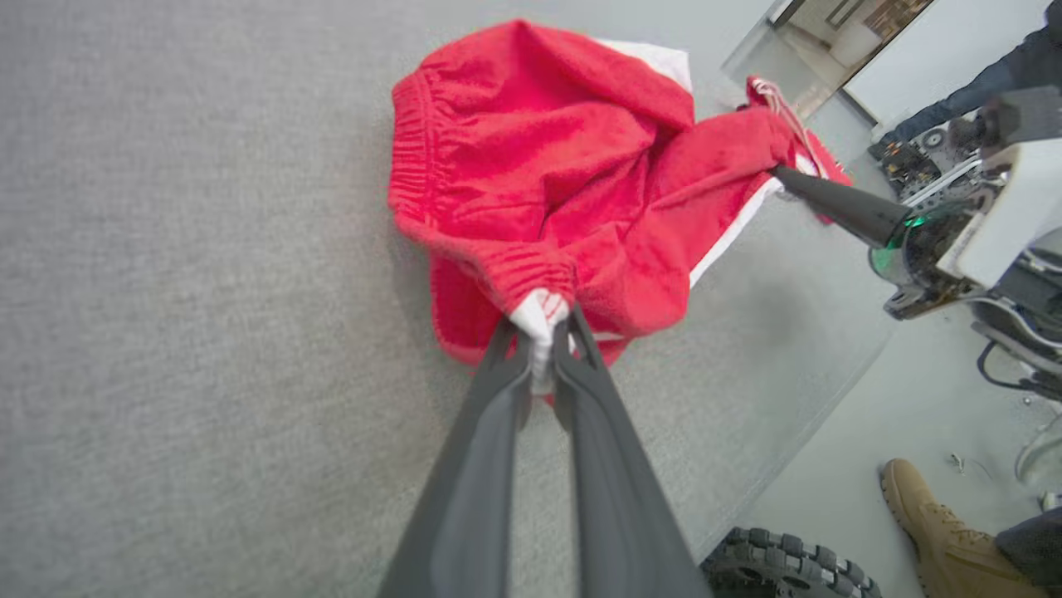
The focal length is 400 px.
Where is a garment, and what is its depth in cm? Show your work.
Position in the image: (539, 175)
Endpoints: (466, 36), (685, 312)
Span in the image = sqrt((685 - 466)^2 + (312 - 36)^2) = 352 px
Actual span ≈ 16.8 cm
Distance = focal length * actual span / span in the image = 400 * 16.8 / 352 = 19.1 cm
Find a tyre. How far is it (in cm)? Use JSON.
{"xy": [780, 568], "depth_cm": 45.4}
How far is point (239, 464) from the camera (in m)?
0.122
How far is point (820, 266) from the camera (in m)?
0.402
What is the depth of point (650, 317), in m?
0.182
